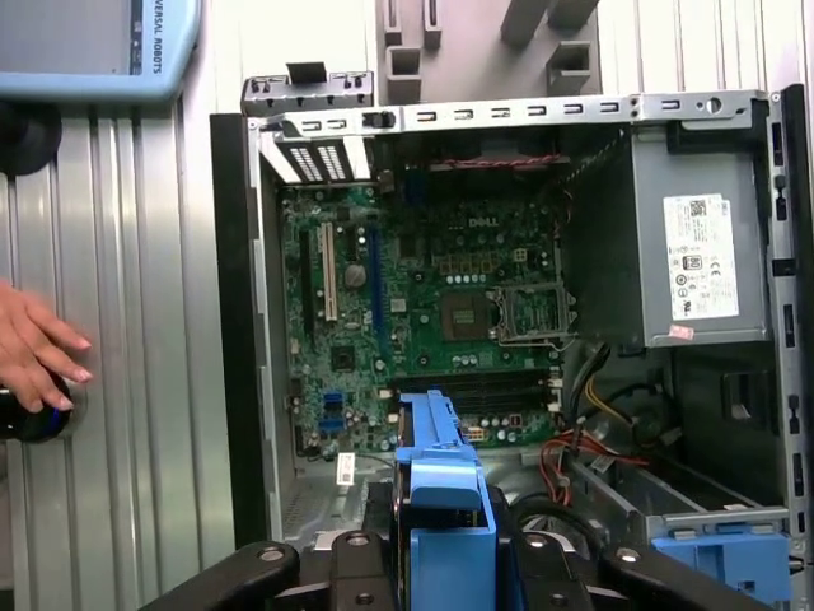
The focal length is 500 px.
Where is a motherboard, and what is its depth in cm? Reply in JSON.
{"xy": [413, 298], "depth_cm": 45.1}
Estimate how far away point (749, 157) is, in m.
0.314
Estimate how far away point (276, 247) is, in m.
0.431
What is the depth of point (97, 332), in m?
0.465
